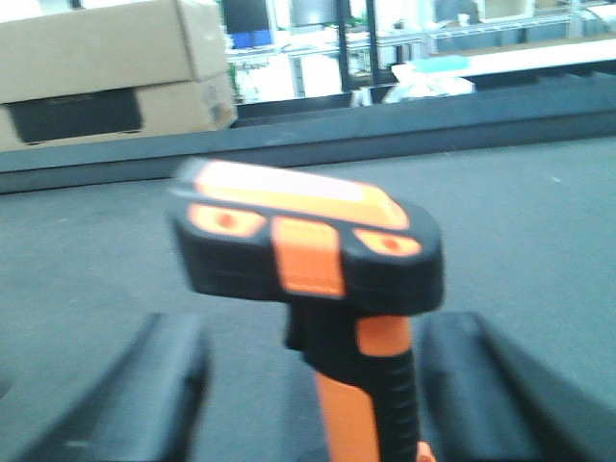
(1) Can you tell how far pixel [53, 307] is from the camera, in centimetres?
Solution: 48
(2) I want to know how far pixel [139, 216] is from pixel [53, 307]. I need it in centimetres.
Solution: 24
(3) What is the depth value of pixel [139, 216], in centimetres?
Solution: 70
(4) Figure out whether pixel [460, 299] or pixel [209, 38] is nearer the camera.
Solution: pixel [460, 299]
